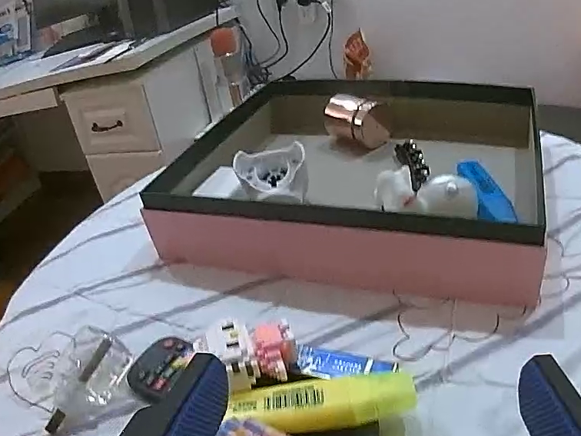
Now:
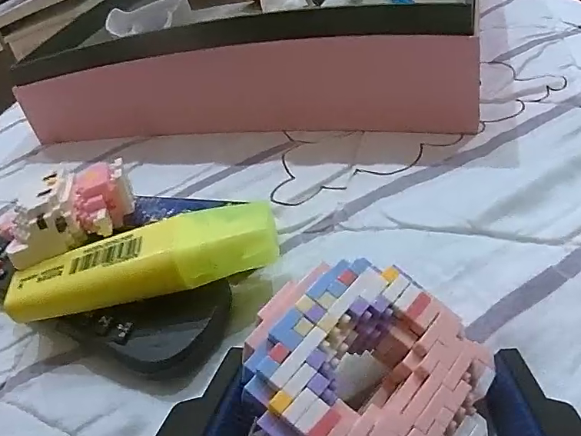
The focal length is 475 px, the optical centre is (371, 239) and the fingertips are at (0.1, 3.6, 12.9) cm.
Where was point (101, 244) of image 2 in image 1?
[286, 389]
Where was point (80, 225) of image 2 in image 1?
[259, 370]
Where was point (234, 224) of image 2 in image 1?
[390, 385]
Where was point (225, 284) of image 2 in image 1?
[378, 421]
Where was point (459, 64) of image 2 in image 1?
[531, 265]
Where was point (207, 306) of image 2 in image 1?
[365, 435]
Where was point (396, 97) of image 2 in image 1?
[482, 281]
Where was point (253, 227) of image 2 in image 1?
[404, 391]
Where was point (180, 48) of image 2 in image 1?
[312, 220]
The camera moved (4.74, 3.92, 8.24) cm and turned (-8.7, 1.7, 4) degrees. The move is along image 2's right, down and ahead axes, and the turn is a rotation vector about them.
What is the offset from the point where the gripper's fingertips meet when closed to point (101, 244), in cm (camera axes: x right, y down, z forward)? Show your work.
Match in image 1: (286, 389)
Lens distortion: too large to triangulate
Estimated depth: about 14.1 cm
Right of the camera: about -9.1 cm
Down from the camera: about 0.2 cm
From the fingertips = (right, down, depth) - fingertips = (-9.1, 0.2, 14.1) - (0.1, 3.6, 12.9) = (-9.2, -3.4, 1.2) cm
Between the fingers? no
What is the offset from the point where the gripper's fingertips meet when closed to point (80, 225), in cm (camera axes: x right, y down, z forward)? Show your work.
Match in image 1: (259, 370)
Lens distortion: too large to triangulate
Estimated depth: about 14.9 cm
Right of the camera: about -10.5 cm
Down from the camera: about -0.5 cm
From the fingertips = (right, down, depth) - fingertips = (-10.5, -0.5, 14.9) - (0.1, 3.6, 12.9) = (-10.6, -4.1, 2.0) cm
Between the fingers? no
